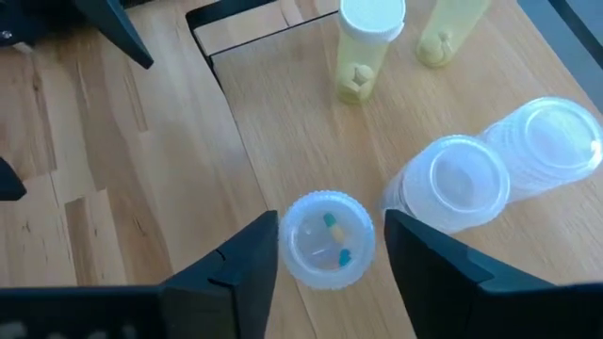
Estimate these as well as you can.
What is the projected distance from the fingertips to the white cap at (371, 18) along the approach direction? About 0.039 m along the axis.
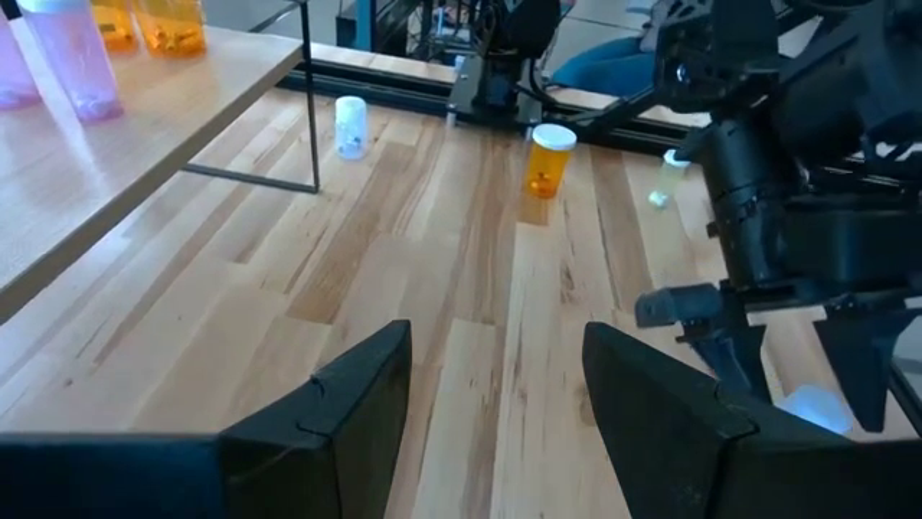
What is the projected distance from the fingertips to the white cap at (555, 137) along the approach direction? About 0.410 m along the axis.
